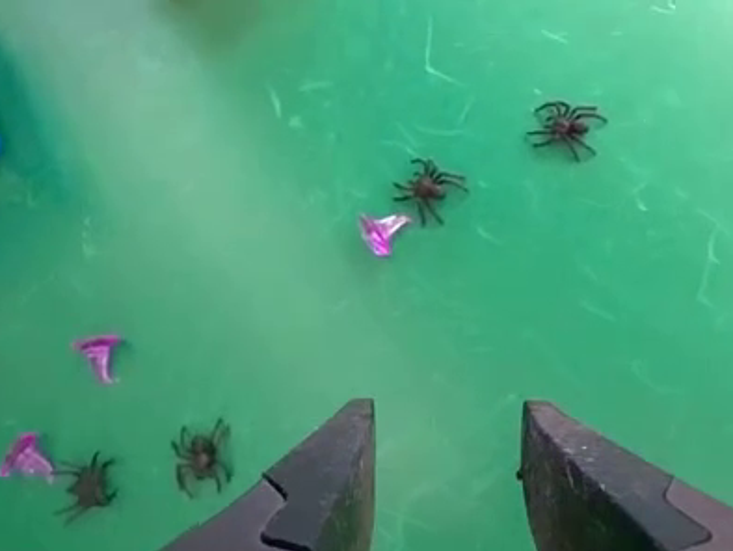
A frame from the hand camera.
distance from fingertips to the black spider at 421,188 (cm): 19
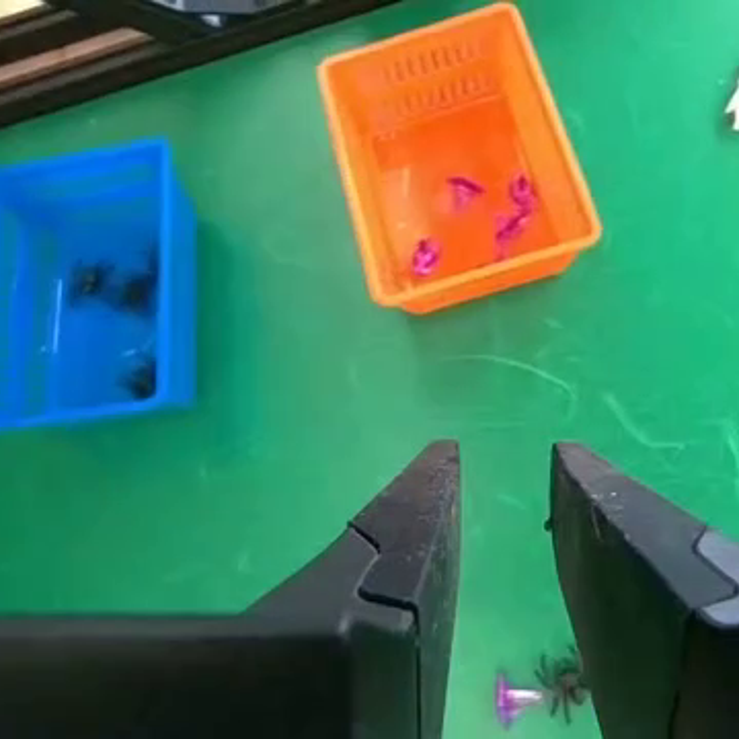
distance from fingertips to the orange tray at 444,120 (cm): 34
